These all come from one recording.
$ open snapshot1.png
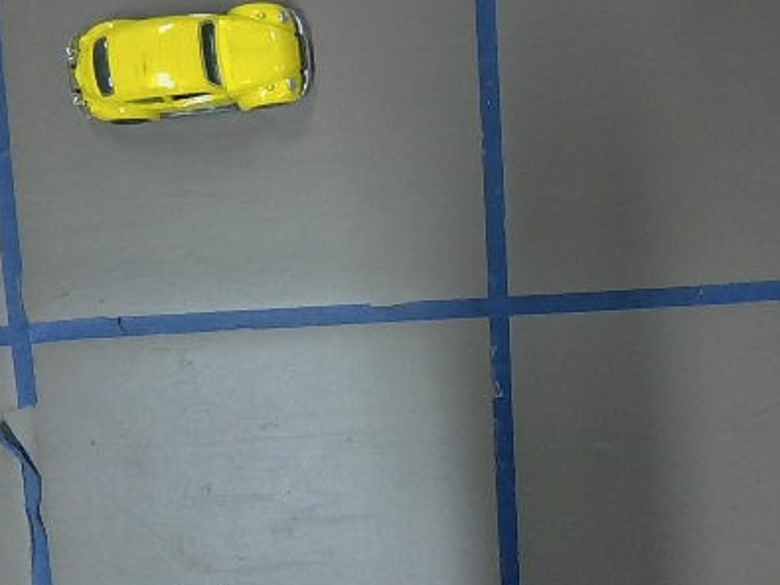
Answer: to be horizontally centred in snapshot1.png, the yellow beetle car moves right.
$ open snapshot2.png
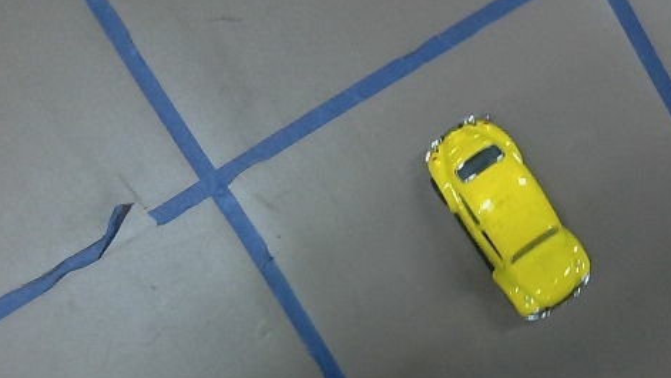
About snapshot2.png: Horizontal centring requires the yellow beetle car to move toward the left.
